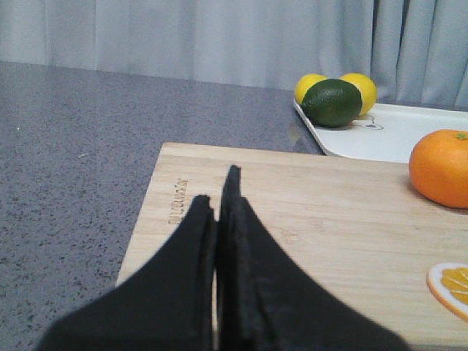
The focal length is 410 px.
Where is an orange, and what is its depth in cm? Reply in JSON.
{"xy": [450, 159], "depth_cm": 33.5}
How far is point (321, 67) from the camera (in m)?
0.78
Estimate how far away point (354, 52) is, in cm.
76.7
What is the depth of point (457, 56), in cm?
78.5
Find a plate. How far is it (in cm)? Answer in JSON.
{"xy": [385, 134], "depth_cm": 57.3}
